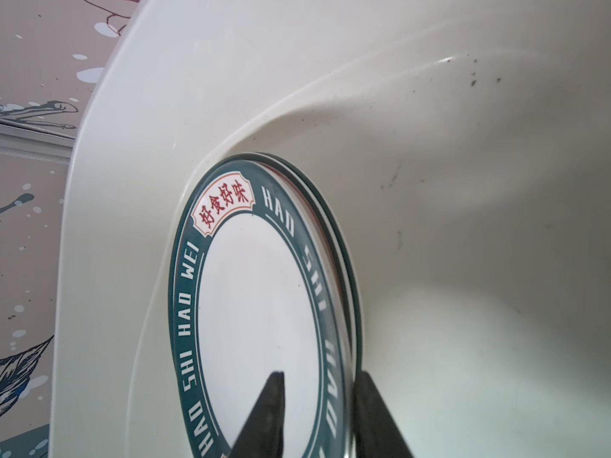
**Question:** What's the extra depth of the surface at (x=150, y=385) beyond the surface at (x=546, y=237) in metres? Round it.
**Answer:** Roughly 0.15 metres

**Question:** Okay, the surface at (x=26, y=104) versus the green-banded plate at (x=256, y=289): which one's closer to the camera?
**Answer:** The green-banded plate at (x=256, y=289)

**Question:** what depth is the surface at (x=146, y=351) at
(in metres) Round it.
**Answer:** Roughly 0.24 metres

